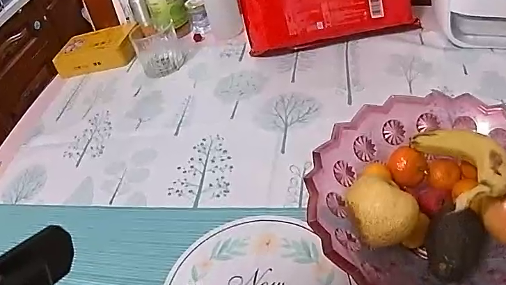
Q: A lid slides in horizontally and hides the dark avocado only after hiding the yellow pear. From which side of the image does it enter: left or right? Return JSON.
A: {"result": "left"}
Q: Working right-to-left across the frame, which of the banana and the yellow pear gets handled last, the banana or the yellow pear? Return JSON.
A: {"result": "the yellow pear"}
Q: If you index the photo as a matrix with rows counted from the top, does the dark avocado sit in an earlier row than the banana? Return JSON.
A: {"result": "no"}
